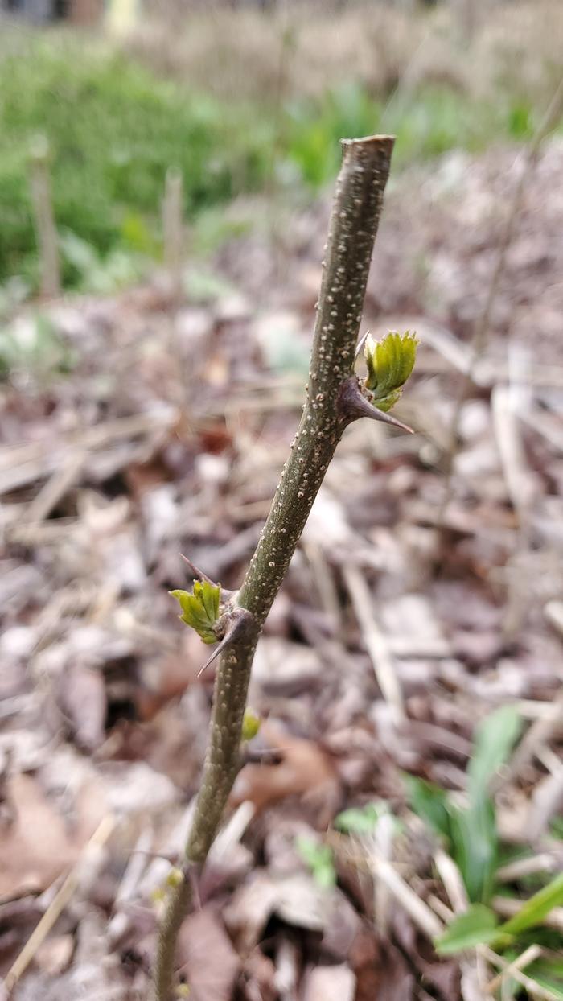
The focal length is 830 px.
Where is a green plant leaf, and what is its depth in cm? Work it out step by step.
Pixel: (475, 847)
Endpoints: (471, 806), (481, 901)
Span in the image = √((481 - 471)² + (901 - 806)²) = 96 px
Actual span ≈ 4.2 cm
Depth = focal length · actual span / span in the image = 830 · 4.2 / 96 = 36.3 cm
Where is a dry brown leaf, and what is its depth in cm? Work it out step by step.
Pixel: (289, 775)
Endpoints: (237, 778), (335, 772)
Span in the image = √((335 - 237)² + (778 - 772)²) = 98 px
Actual span ≈ 4.7 cm
Depth = focal length · actual span / span in the image = 830 · 4.7 / 98 = 39.8 cm
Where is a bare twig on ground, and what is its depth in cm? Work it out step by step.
Pixel: (45, 220)
Endpoints: (37, 140), (51, 296)
Span in the image = √((51 - 37)² + (296 - 140)²) = 157 px
Actual span ≈ 14.5 cm
Depth = focal length · actual span / span in the image = 830 · 14.5 / 157 = 76.7 cm
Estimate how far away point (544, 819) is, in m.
0.388
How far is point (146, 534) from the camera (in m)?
0.535
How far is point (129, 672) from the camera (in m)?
0.447
